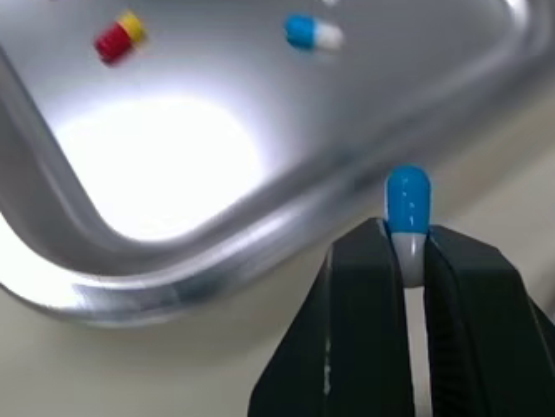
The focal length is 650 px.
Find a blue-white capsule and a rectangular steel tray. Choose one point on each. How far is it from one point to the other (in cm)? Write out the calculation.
Blue-white capsule: at (408, 181), depth ≈ 10.4 cm
Rectangular steel tray: at (129, 190), depth ≈ 19.5 cm
Difference in the image plane ≈ 7.6 cm
Depth difference = 19.5 − 10.4 = 9.1 cm
Distance = √(difference in the image plane² + depth difference²) = √(7.6² + 9.1²) = 11.9 cm
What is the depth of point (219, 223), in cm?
19.4
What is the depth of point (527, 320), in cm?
7.3
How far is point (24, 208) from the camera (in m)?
0.17
